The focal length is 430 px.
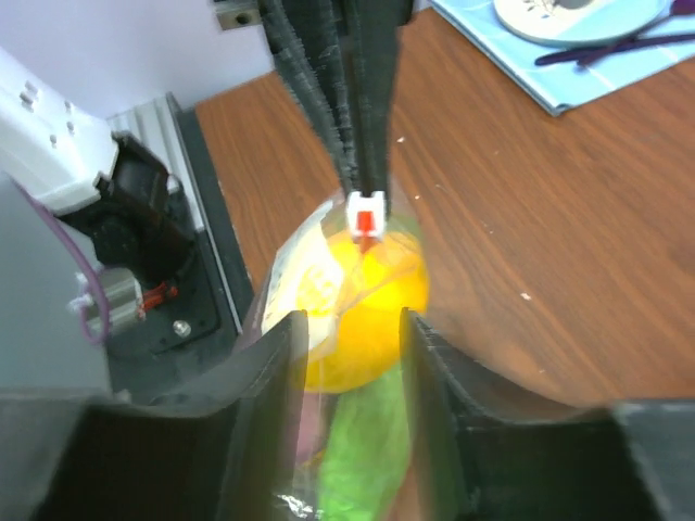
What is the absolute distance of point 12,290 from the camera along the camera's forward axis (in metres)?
0.473

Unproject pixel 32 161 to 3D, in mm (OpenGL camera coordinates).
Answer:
(-219, 72, -286)

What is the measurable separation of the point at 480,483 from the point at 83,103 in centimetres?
69.5

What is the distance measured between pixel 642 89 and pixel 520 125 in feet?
0.465

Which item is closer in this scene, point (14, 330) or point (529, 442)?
point (529, 442)

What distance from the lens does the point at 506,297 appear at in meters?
0.380

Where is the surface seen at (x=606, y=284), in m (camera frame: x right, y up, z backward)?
(0.219, -0.015, -0.370)

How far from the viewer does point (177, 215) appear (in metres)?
0.484

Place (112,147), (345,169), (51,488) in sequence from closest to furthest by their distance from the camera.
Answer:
(51,488)
(345,169)
(112,147)

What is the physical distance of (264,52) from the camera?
24.39 inches

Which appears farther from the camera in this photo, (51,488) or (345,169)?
(345,169)

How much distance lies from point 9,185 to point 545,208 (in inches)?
26.52

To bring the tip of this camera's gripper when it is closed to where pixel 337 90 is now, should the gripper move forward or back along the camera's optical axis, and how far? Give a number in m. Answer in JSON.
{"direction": "back", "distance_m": 0.022}

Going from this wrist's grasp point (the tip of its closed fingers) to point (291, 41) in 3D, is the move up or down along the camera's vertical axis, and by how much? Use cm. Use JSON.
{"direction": "up", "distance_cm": 8.2}

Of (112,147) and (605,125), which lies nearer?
(112,147)

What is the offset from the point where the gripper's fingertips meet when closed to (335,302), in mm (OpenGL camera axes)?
(-6, 5, -7)

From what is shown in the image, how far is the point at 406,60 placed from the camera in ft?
1.853

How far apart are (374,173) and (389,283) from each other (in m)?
0.044

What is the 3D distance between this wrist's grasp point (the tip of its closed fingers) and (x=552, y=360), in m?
0.261

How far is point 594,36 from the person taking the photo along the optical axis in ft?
1.675

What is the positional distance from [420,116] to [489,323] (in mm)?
271

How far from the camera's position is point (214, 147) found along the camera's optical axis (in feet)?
1.788

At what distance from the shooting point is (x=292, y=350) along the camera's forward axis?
0.384 feet

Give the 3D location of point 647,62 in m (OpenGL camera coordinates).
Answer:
(0.338, 0.238, -0.490)

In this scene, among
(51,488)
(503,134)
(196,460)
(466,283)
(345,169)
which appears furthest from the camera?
(503,134)

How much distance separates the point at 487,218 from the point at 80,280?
1.440ft

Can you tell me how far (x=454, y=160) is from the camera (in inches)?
18.40
